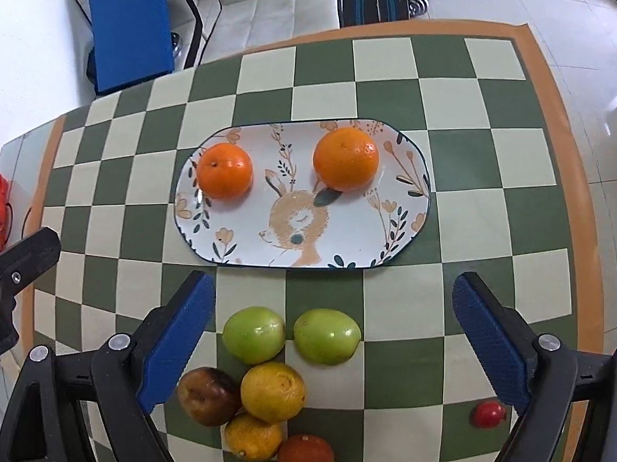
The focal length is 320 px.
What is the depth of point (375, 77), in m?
0.390
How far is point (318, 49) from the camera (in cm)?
41.7
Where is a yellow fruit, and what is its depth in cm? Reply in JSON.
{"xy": [272, 388], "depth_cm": 23.9}
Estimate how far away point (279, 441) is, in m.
0.240
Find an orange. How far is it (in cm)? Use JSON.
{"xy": [345, 160], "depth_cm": 29.8}
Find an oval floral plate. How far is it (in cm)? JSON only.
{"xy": [289, 221], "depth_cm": 33.5}
